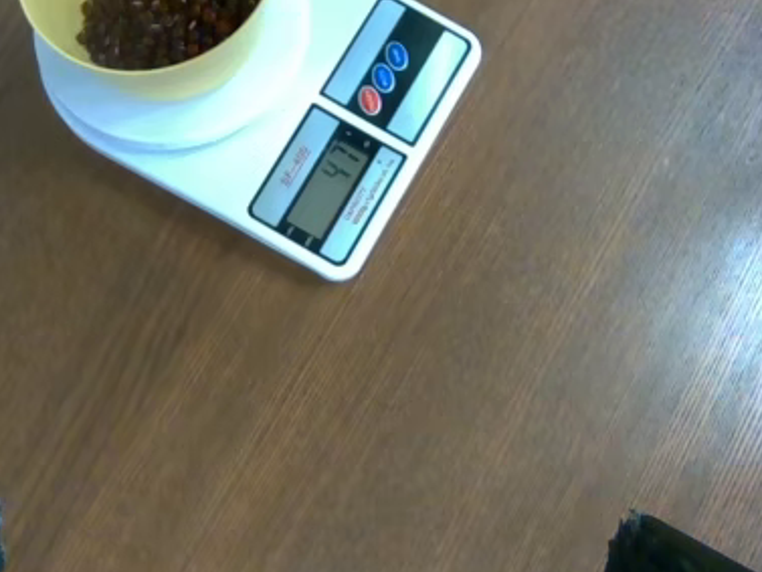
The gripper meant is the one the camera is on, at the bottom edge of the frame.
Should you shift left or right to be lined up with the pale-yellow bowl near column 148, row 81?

Left

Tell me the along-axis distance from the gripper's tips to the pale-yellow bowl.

227 mm

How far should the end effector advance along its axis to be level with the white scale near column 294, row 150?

263 mm

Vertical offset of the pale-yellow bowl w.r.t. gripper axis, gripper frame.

Up by 37 mm

